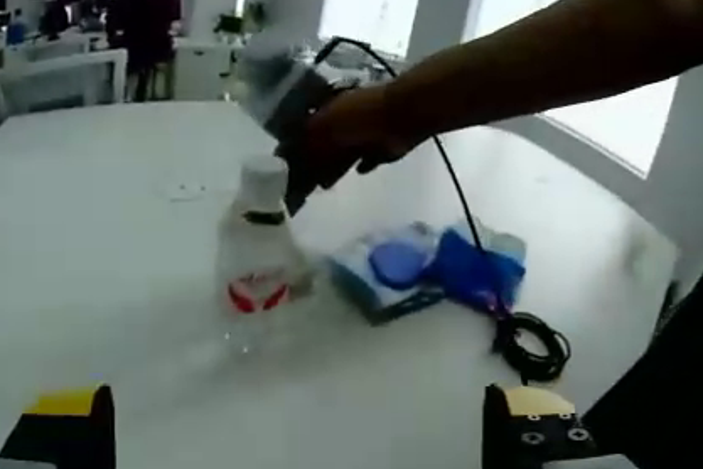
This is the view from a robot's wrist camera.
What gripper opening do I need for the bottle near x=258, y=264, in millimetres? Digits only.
61
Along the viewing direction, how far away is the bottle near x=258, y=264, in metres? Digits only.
0.253
